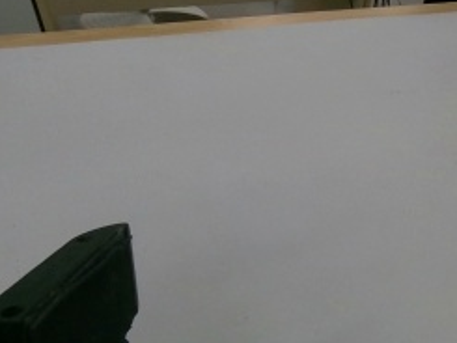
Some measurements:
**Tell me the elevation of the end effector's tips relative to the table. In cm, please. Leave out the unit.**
7.6

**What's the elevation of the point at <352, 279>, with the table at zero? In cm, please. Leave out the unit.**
0.0

